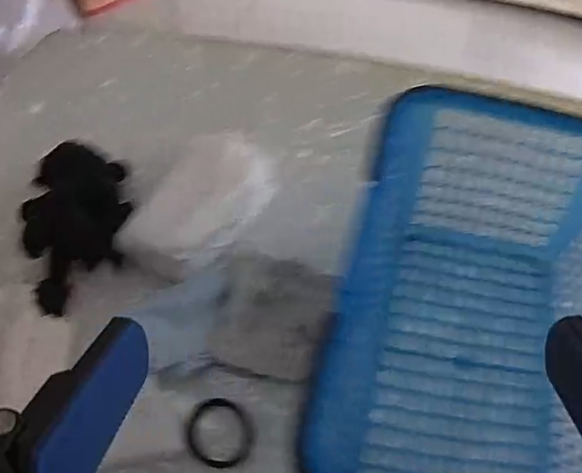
[request] What's the distance from my viewpoint to the spot at pixel x=445, y=425? Answer in inches.
[reply] roughly 10.7 inches
[request] farther from camera: the spot at pixel x=276, y=265 or the spot at pixel x=417, y=411?
[reply] the spot at pixel x=276, y=265
[request] Determine the distance from the spot at pixel x=505, y=209 to the spot at pixel x=534, y=135. Answer in inches.
[reply] roughly 2.6 inches
